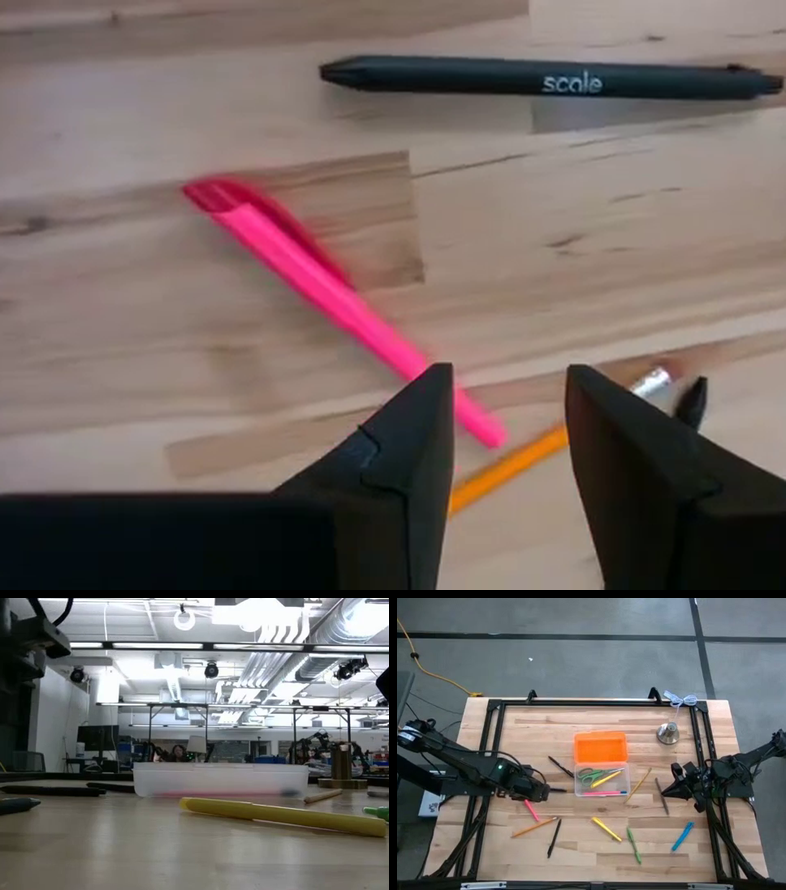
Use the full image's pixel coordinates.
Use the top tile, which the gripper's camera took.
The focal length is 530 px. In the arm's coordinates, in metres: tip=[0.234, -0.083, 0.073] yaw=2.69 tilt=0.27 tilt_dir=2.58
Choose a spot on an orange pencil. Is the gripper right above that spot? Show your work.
Orange pencil: at (505, 467)
Going straight down, the gripper lands at: (438, 273)
Gap right in the picture ≈ 0.024 m
Gap up in the picture ≈ -0.081 m
Picture right, in the arm's axes = (cos(yaw), sin(yaw)) = (cos(2.69), sin(2.69)) = (-0.900, 0.436)
Picture up, in the arm's axes = (-sin(yaw), cos(yaw)) = (-0.436, -0.900)
Move = gap right × picture right + gap up × picture up = 0.024 × (-0.900, 0.436) + (-0.081) × (-0.436, -0.900) = (0.014, 0.083) m
New position = tip + move = (0.234, -0.083) + (0.014, 0.083) = (0.248, 0.000) m
Distance to move = √(0.014² + 0.083²) = 0.084 m
Lined up (within 0.02 m)? 0.084 ≥ 0.02, so no
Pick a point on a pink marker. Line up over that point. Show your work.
Pink marker: at (334, 299)
Going straight down, the gripper lands at: (438, 273)
Gap right in the picture ≈ -0.034 m
Gap up in the picture ≈ -0.002 m
Picture right, in the arm's axes = (cos(yaw), sin(yaw)) = (cos(2.69), sin(2.69)) = (-0.900, 0.436)
Picture up, in the arm's axes = (-sin(yaw), cos(yaw)) = (-0.436, -0.900)
Move = gap right × picture right + gap up × picture up = -0.034 × (-0.900, 0.436) + (-0.002) × (-0.436, -0.900) = (0.031, -0.013) m
New position = tip + move = (0.234, -0.083) + (0.031, -0.013) = (0.265, -0.096) m
Distance to move = √(0.031² + (-0.013)²) = 0.034 m
Already lined up (within 0.02 m)? 0.034 ≥ 0.02, so no
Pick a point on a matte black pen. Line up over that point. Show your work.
Matte black pen: at (551, 78)
Going straight down, the gripper lands at: (438, 273)
Gap right in the picture ≈ 0.032 m
Gap up in the picture ≈ 0.061 m
Picture right, in the arm's axes = (cos(yaw), sin(yaw)) = (cos(2.69), sin(2.69)) = (-0.900, 0.436)
Picture up, in the arm's axes = (-sin(yaw), cos(yaw)) = (-0.436, -0.900)
Move = gap right × picture right + gap up × picture up = 0.032 × (-0.900, 0.436) + 0.061 × (-0.436, -0.900) = (-0.055, -0.041) m
New position = tip + move = (0.234, -0.083) + (-0.055, -0.041) = (0.179, -0.124) m
Distance to move = √((-0.055)² + (-0.041)²) = 0.069 m
Already lined up (within 0.02 m)? 0.069 ≥ 0.02, so no
